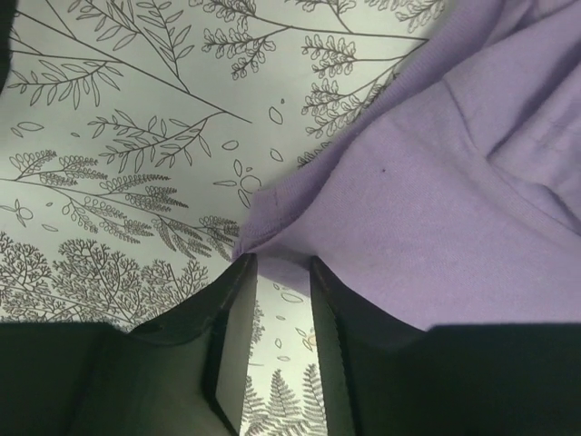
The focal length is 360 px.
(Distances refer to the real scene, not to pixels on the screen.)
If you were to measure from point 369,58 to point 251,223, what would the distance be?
7.8 cm

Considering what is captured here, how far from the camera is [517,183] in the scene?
0.13 m

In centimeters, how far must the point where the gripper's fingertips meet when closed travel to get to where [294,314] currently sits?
4.2

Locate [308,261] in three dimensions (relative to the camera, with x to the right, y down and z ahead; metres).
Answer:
(0.011, 0.018, 0.161)

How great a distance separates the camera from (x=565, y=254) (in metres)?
0.15

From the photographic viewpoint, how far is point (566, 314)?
0.563ft

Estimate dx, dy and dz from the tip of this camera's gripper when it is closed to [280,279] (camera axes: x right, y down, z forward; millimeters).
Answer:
(0, 9, 19)

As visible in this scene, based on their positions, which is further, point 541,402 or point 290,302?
point 290,302

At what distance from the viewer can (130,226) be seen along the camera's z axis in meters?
0.15

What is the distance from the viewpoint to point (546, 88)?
111 mm

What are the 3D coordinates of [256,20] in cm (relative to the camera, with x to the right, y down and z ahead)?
(-0.9, -6.6, 11.7)

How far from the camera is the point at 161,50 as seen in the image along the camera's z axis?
0.12 m

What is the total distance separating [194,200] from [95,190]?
0.133ft

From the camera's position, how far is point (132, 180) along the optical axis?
0.14 meters

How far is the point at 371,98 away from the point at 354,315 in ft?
0.27

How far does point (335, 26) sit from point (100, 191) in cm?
11.0

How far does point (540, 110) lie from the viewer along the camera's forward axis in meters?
0.11

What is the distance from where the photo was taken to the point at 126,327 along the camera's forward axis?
182 mm

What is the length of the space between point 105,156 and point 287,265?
8.8 cm

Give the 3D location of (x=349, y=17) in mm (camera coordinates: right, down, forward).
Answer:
(22, -67, 117)

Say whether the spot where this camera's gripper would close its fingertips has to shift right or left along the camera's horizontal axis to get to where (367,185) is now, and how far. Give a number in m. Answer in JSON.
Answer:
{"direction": "right", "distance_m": 0.034}

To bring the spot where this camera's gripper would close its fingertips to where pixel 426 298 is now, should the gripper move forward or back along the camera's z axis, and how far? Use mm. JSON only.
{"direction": "forward", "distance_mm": 19}

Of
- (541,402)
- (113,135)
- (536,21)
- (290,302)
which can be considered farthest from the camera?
(290,302)

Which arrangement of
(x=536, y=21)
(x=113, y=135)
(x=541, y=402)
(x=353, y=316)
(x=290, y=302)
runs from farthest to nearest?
(x=290, y=302)
(x=113, y=135)
(x=536, y=21)
(x=353, y=316)
(x=541, y=402)

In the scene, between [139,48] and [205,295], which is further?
[139,48]

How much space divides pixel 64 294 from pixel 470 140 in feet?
0.62
